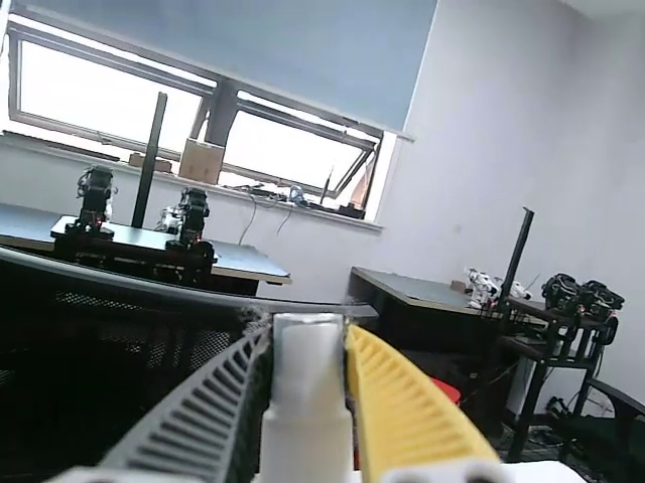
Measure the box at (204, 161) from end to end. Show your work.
Actual size ~ 17.2 cm
Edges: (182, 156), (221, 166)
Size in pixels = sqrt((221 - 182)**2 + (166 - 156)**2) = 40 px
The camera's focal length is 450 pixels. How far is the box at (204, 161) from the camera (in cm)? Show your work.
Depth = focal length * actual size / size in pixels = 450 * 17.2 / 40 = 193.5 cm
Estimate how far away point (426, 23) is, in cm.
220.6
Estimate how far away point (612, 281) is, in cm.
250.3
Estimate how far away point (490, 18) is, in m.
2.398
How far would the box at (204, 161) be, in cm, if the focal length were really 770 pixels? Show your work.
Depth = focal length * actual size / size in pixels = 770 * 17.2 / 40 = 331.1 cm
